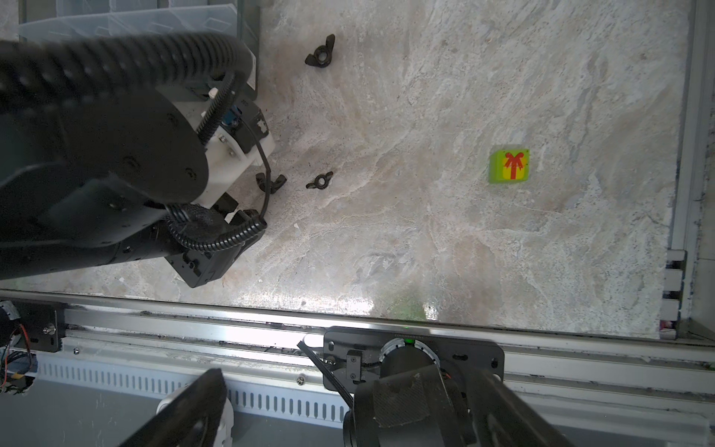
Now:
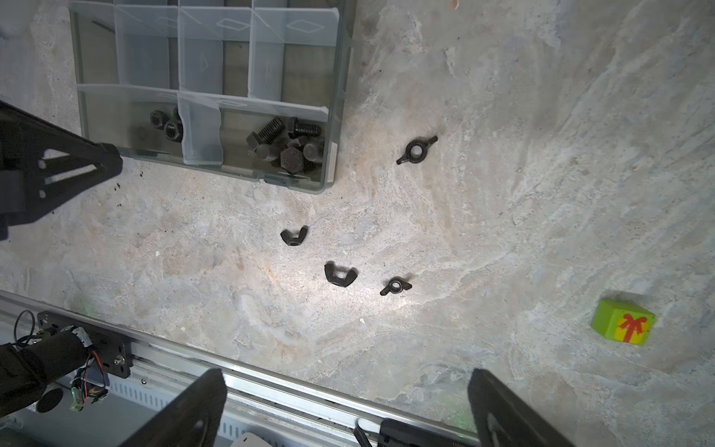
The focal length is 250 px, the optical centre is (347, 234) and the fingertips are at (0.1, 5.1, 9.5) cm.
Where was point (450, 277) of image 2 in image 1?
[367, 163]
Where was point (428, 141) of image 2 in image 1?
[328, 44]
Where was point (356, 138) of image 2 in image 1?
[273, 56]
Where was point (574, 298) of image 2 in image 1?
[470, 160]
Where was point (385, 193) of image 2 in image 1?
[302, 98]
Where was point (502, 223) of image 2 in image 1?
[401, 105]
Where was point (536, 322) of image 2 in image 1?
[445, 189]
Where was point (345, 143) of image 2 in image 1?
[264, 61]
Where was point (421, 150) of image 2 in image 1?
[326, 56]
